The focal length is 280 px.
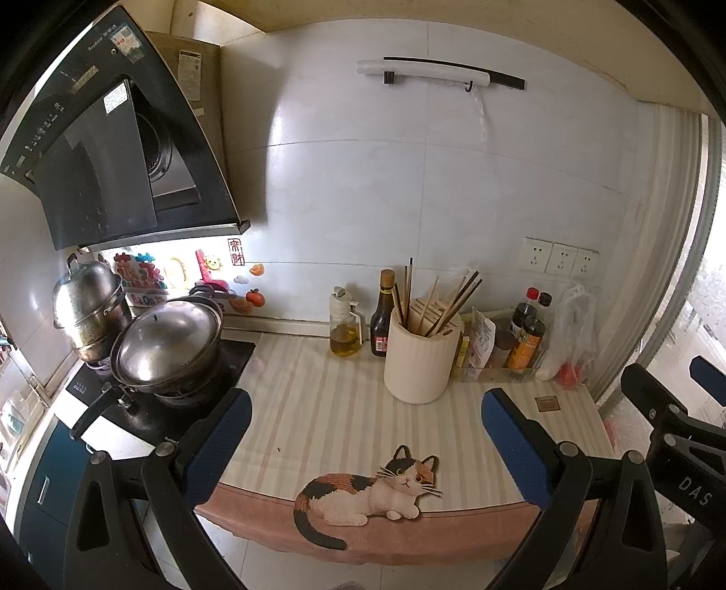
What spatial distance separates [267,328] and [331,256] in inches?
12.18

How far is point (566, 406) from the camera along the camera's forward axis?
0.562 metres

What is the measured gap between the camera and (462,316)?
0.666m

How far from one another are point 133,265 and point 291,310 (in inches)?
23.97

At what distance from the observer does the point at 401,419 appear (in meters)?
0.577

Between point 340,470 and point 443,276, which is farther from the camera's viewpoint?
point 443,276

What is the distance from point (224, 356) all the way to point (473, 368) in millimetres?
658

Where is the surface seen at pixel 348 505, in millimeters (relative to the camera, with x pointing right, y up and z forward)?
(-31, -354, 416)

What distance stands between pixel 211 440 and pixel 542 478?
11.0 centimetres

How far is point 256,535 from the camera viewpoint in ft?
1.154

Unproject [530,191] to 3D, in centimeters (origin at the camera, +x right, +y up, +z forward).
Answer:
(36.8, 26.4, 50.4)

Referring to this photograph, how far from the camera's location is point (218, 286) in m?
0.731

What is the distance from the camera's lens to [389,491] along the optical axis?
0.440 meters

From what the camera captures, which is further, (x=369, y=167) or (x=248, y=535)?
(x=369, y=167)

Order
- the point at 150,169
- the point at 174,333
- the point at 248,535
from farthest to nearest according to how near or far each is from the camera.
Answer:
the point at 174,333 → the point at 150,169 → the point at 248,535

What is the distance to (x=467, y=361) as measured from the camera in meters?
0.655

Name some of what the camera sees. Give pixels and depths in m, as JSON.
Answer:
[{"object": "cream ribbed utensil holder", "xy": [421, 359], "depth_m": 0.522}]

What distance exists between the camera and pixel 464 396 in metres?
0.619
